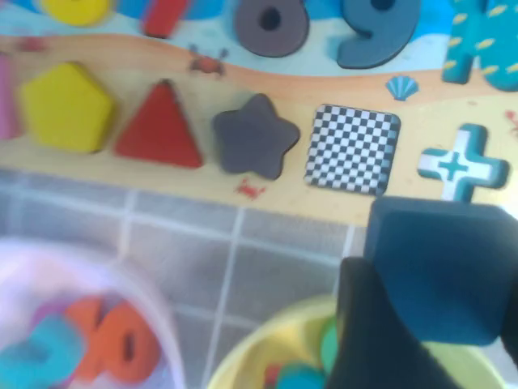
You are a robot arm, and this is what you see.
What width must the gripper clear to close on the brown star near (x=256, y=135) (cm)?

I'd estimate 3.4 centimetres.

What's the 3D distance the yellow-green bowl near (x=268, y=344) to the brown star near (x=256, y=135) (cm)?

I'd say 9.4 centimetres.

